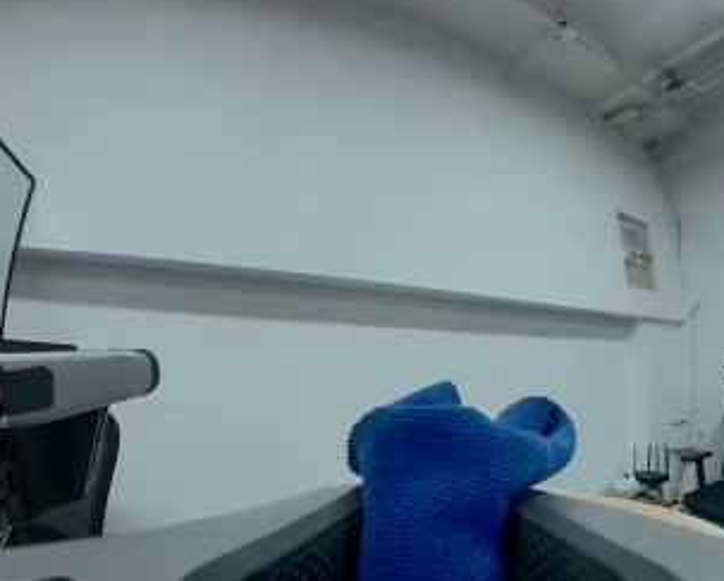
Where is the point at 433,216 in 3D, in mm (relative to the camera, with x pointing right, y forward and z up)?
(309, 1565, 332)

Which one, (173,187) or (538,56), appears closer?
(173,187)

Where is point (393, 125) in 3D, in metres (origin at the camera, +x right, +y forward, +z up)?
(0.121, 1.599, 0.761)

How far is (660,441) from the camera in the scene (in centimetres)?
182.0

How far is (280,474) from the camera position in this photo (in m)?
1.328

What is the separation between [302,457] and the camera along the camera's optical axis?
1.363 metres

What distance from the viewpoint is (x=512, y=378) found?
1680mm

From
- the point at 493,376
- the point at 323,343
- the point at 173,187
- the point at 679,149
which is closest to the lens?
the point at 173,187

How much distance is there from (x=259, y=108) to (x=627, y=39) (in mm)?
2240

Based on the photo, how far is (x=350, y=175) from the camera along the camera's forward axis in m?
1.489

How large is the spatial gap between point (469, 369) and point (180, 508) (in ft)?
4.443

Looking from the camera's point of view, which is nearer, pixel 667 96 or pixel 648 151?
pixel 667 96

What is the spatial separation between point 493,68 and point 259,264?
1770 millimetres

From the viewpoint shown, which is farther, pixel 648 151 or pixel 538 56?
pixel 648 151

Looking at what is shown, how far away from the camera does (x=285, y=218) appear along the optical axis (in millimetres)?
1382

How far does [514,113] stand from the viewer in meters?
1.863

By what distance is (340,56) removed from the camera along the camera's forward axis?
1.596m

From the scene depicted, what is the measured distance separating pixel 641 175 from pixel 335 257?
2.477 m

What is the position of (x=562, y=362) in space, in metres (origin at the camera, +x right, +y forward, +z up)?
(1.118, 1.790, -0.404)

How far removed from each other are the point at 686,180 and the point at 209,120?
3.231 metres

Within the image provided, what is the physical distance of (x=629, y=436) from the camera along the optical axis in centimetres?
180.6

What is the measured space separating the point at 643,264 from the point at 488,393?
153.2 centimetres

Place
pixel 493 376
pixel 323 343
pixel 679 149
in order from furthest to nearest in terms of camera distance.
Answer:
pixel 679 149 → pixel 493 376 → pixel 323 343
